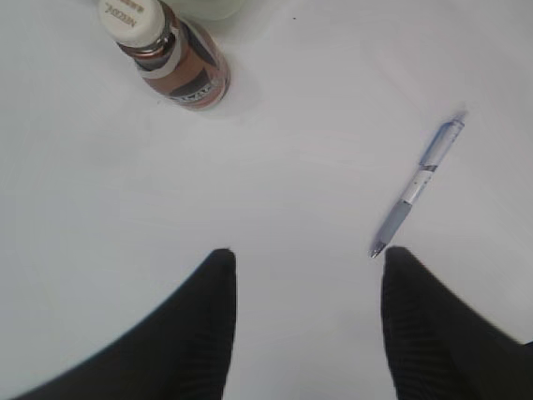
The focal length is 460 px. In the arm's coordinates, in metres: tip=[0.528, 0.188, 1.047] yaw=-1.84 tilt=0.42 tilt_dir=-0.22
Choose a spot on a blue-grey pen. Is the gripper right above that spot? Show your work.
Blue-grey pen: at (451, 128)
Going straight down, the gripper lands at: (311, 214)
Error right in the image ~ 0.118 m
Error up in the image ~ 0.075 m
Image right, in the arm's axes = (cos(yaw), sin(yaw)) = (cos(-1.84), sin(-1.84)) = (-0.266, -0.964)
Image up, in the arm's axes = (-sin(yaw), cos(yaw)) = (0.964, -0.266)
Move = error right * image right + error up * image up = 0.118 * (-0.266, -0.964) + 0.075 * (0.964, -0.266) = (0.041, -0.134) m
Target = tip + move = (0.528, 0.188) + (0.041, -0.134) = (0.569, 0.054) m
Length of the move = sqrt(0.041**2 + (-0.134)**2) = 0.140 m
Lined up (within 0.02 m)? 0.140 >= 0.02, so no
